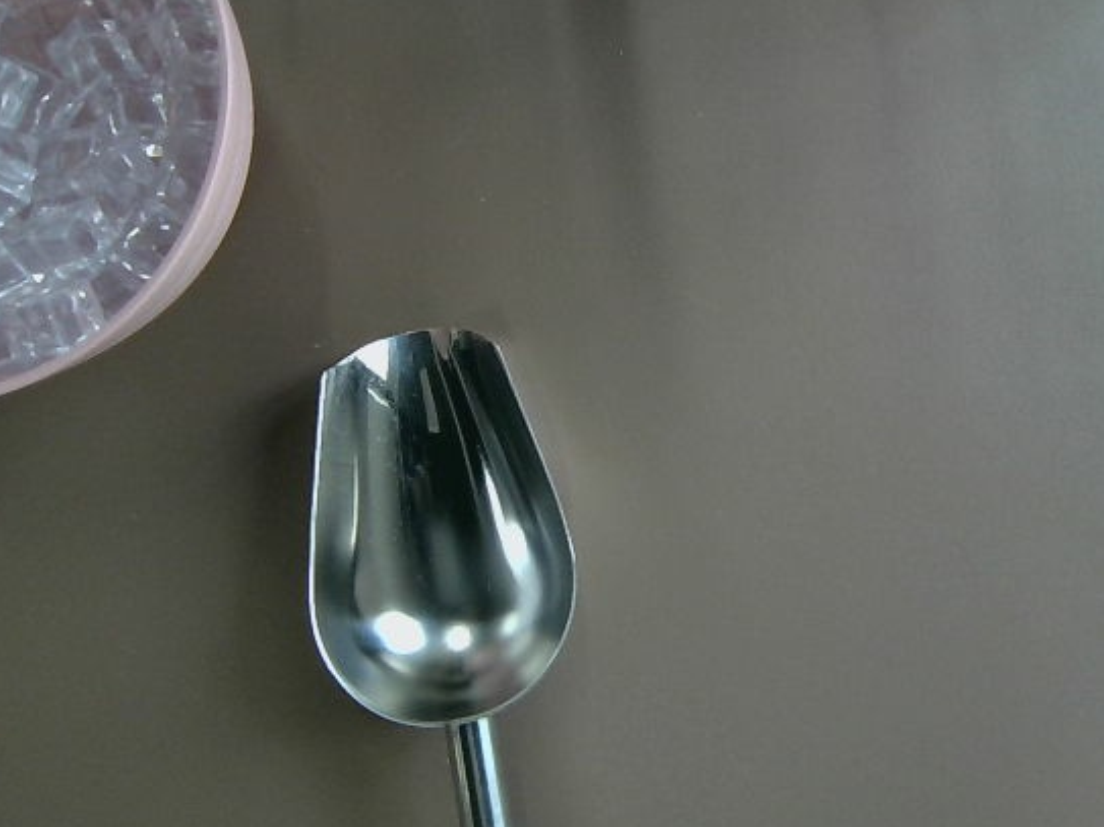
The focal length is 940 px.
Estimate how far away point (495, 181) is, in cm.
38.7
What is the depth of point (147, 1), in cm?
33.1
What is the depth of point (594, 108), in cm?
39.0
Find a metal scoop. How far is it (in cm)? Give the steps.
Pixel: (440, 535)
Opposite edges: (310, 583), (574, 583)
Span in the image = 574 - 310 = 264 px
Physical span ~ 9.8 cm
Distance from the camera = focal length * physical span / span in the image = 940 * 9.8 / 264 = 34.9 cm
